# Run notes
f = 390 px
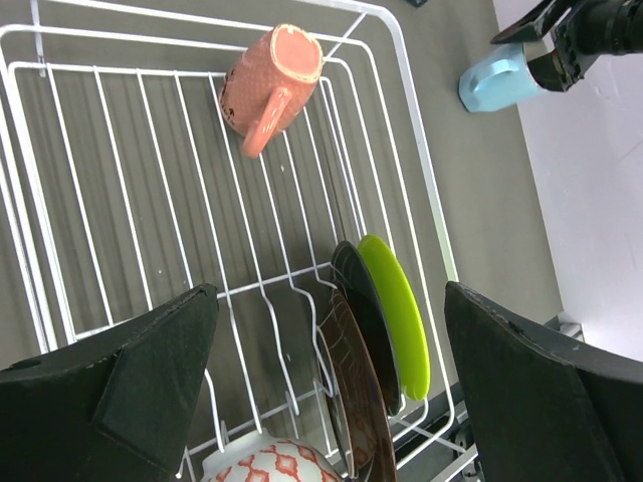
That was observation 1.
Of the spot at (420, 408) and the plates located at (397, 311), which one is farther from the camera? The spot at (420, 408)
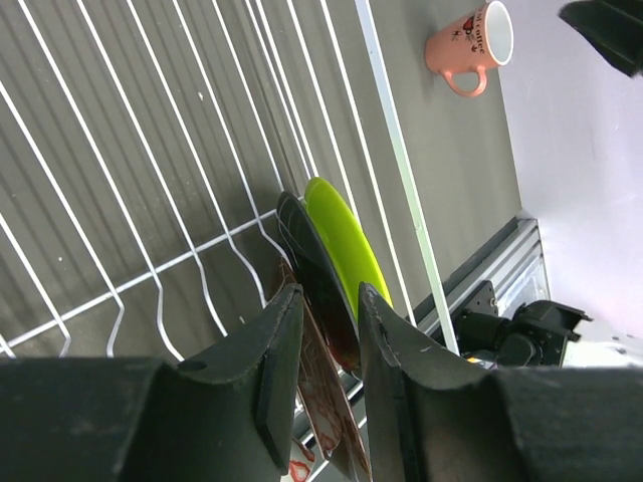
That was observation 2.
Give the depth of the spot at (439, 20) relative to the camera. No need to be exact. 0.52 m
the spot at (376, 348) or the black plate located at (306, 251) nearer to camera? The spot at (376, 348)
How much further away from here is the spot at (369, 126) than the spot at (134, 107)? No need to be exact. 0.16 m
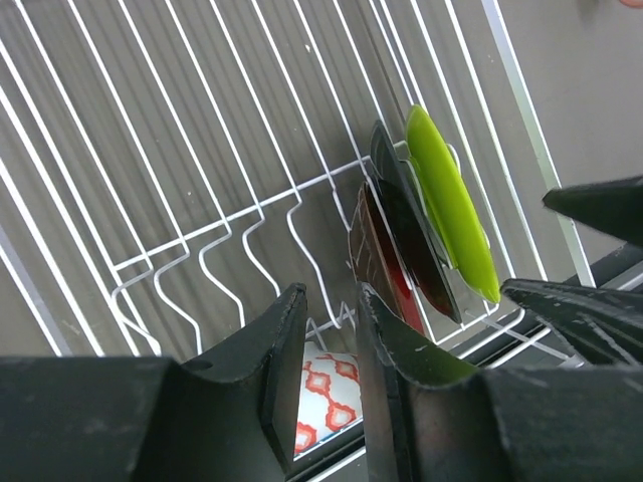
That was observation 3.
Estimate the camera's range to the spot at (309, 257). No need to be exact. 0.33 m
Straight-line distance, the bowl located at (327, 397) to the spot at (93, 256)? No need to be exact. 0.20 m
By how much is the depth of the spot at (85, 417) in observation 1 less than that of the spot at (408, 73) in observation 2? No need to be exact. 0.41 m
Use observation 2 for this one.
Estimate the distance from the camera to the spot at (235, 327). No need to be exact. 0.33 m
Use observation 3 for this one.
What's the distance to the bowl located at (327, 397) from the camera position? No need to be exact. 0.22 m
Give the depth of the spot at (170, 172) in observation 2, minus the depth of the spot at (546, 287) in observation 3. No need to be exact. 0.11 m
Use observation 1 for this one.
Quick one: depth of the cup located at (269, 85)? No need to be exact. 0.29 m
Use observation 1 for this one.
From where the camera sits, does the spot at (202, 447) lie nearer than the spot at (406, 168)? Yes
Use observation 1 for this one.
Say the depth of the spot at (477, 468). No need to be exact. 0.48 m
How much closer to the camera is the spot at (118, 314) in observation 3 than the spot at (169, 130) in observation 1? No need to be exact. 0.05 m
